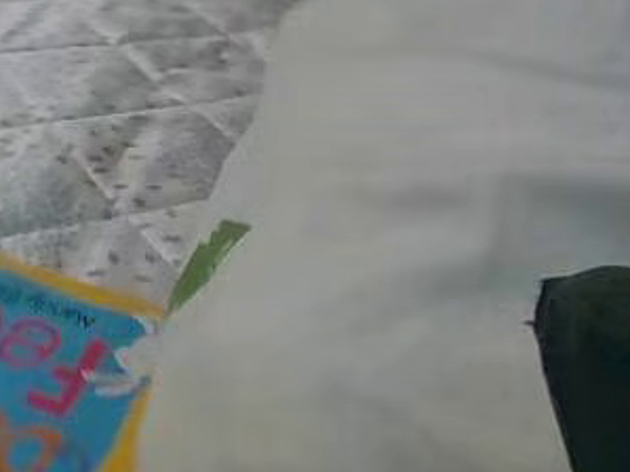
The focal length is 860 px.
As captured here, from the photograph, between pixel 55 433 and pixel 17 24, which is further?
pixel 17 24

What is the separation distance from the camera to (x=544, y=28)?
0.266 m

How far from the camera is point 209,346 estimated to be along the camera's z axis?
220mm

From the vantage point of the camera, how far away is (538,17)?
275mm

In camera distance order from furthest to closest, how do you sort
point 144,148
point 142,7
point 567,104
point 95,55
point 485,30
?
1. point 142,7
2. point 95,55
3. point 144,148
4. point 485,30
5. point 567,104

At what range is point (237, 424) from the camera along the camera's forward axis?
0.649 feet

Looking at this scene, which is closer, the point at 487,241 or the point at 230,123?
the point at 487,241

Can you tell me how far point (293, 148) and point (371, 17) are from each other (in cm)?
8.7

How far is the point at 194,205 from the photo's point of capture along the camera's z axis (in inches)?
17.25

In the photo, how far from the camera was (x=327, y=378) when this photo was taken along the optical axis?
0.190m

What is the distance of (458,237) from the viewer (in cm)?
19.7

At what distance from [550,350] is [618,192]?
0.309ft

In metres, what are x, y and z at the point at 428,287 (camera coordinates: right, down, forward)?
(0.024, 0.011, 0.193)

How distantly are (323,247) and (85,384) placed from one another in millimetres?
142

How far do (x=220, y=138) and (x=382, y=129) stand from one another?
266mm

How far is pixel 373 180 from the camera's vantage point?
227 millimetres

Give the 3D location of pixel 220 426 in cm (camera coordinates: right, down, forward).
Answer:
(-2.3, 4.5, 20.1)

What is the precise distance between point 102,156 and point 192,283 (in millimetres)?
225

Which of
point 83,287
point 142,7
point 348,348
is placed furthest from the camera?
point 142,7

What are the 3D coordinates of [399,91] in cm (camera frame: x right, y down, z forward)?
(2.4, -4.3, 26.5)

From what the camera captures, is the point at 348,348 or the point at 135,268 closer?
the point at 348,348

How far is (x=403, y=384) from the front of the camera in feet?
0.597

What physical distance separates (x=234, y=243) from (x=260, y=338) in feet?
0.158
